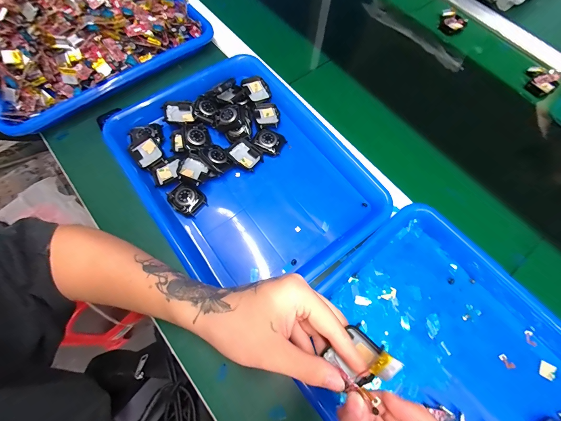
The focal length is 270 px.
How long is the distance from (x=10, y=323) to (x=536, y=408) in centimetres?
51.5

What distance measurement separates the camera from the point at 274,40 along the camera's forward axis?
0.81 metres

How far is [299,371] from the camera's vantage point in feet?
0.64

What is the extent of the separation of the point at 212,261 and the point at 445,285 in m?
0.28

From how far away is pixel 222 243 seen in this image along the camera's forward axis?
331mm

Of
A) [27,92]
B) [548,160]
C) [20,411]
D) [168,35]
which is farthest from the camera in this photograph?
[548,160]

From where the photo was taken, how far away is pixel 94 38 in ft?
1.21

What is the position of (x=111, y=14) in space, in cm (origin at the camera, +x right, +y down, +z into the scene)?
(-24.6, -28.4, 38.6)

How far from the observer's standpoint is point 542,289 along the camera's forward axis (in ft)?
2.51

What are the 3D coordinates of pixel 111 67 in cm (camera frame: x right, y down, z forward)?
(-24.6, -20.7, 38.6)

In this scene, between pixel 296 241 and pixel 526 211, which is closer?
pixel 296 241

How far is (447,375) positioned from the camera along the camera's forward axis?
11.01 inches

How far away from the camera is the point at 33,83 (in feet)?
1.23

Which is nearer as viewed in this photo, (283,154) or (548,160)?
(283,154)

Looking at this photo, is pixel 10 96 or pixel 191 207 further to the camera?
pixel 10 96

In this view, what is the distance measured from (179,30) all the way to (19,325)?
437mm

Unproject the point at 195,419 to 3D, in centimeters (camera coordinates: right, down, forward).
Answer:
(-10.8, 26.6, 33.7)

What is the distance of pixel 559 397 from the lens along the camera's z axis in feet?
0.91

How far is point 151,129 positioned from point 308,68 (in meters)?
0.71

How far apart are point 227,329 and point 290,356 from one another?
0.05 m

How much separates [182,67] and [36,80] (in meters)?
0.20

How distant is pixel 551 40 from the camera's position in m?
0.49

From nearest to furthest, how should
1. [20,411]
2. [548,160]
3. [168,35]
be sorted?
[20,411] → [168,35] → [548,160]
